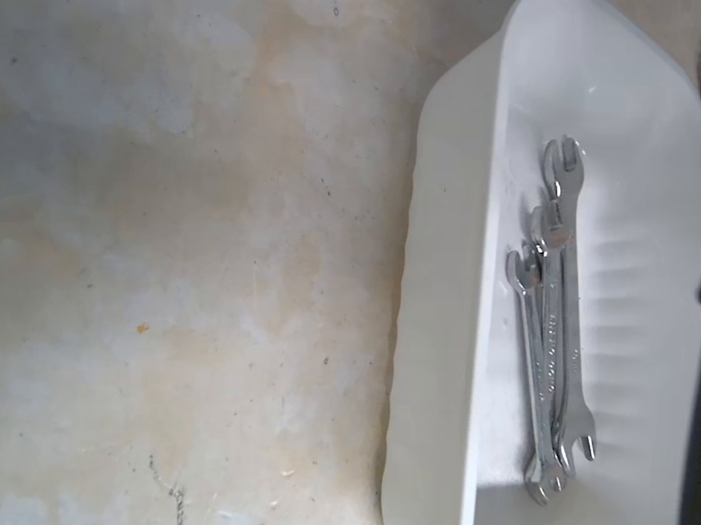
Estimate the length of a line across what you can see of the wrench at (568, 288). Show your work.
Actual size: about 15.6 cm
Edge pixels: (561, 138), (576, 440)
Apparent size = sqrt((576 - 561)^2 + (440 - 138)^2) = 302 px
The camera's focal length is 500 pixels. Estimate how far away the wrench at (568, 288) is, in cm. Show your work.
Depth = focal length * actual size / apparent size = 500 * 15.6 / 302 = 25.8 cm
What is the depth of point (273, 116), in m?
0.19
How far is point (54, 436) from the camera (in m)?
0.15
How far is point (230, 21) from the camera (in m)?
0.18
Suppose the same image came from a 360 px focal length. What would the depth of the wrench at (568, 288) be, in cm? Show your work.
Depth = focal length * actual size / apparent size = 360 * 15.6 / 302 = 18.6 cm
